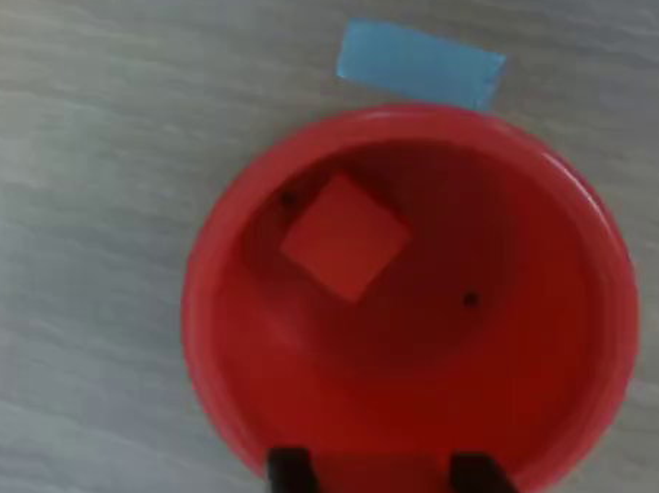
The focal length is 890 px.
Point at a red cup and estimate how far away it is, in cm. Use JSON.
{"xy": [489, 341], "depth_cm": 24.5}
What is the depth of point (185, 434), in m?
0.283
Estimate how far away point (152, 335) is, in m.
0.278
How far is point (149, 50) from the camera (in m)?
0.259
